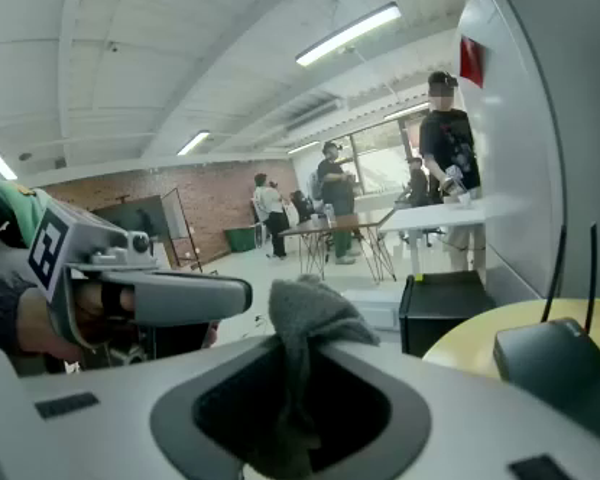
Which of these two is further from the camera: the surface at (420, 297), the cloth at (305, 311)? the surface at (420, 297)
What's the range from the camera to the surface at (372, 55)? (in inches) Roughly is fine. 95 in
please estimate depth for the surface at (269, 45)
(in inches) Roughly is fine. 89 in
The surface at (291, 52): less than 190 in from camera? yes
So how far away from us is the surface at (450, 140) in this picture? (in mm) 1373 mm
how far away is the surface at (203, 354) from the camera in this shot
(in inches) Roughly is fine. 3 in
